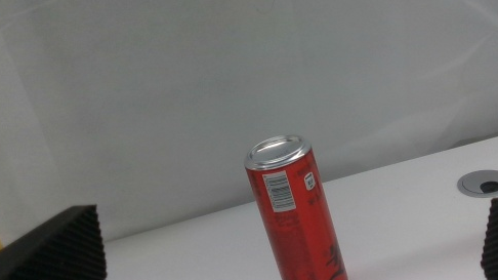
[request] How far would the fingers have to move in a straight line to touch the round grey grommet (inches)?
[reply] My estimate: 17.2 inches.
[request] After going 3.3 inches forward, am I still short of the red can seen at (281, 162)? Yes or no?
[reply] Yes.
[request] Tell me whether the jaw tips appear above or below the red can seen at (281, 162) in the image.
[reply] In the image, the jaw tips are below the red can seen at (281, 162).
